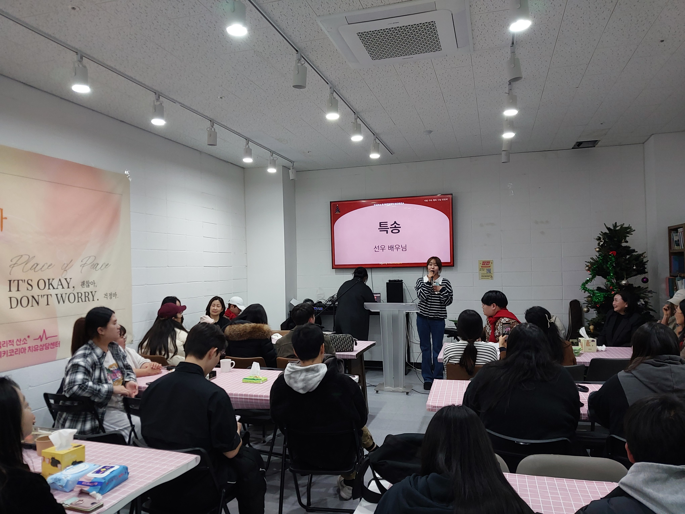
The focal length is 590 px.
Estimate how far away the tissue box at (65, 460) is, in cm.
247.3
